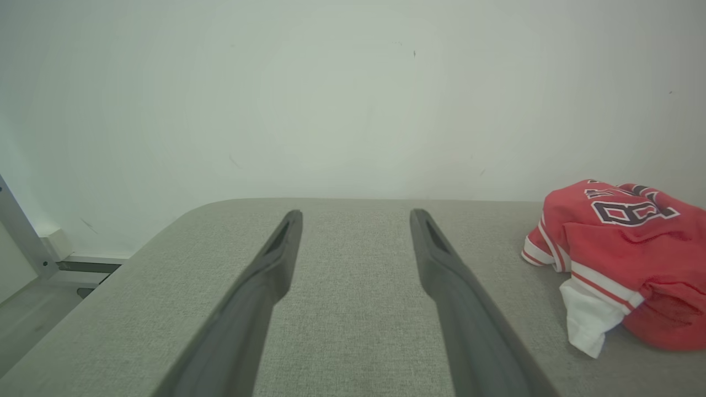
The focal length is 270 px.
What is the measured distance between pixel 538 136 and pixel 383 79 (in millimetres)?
366

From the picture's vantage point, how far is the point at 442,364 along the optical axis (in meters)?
0.21

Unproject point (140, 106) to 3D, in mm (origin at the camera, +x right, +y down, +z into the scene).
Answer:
(-471, -231, 584)

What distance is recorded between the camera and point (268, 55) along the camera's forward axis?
535 millimetres

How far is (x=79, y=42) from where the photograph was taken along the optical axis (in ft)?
1.74

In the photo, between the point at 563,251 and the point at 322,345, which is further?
the point at 563,251

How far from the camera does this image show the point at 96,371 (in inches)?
8.54

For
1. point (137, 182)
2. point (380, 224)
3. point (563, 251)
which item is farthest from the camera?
point (137, 182)

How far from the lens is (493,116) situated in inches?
22.51

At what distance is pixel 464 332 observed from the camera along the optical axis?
0.07 m

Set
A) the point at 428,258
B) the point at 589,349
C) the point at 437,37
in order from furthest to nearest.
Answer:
the point at 437,37
the point at 589,349
the point at 428,258

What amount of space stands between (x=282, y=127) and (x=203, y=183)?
25.1cm

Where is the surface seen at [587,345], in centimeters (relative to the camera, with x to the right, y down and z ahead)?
(19.5, 11.3, 21.3)

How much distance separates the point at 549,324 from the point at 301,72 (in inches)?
22.41

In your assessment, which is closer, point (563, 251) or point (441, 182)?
point (563, 251)

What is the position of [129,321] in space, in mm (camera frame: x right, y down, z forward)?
(-224, 112, 262)

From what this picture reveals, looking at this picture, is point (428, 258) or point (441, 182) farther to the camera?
point (441, 182)

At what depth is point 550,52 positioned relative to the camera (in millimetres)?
517

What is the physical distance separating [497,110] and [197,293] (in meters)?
0.63

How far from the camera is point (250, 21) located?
51.1 centimetres

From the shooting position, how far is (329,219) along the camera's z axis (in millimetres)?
415

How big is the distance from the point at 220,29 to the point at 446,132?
1.659 feet

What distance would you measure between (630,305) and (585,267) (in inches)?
1.66
